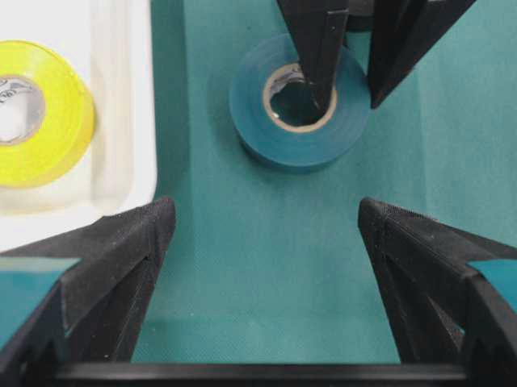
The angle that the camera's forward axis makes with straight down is 10 deg.
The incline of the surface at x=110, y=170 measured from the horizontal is 0 deg.
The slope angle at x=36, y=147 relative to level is 6 deg.
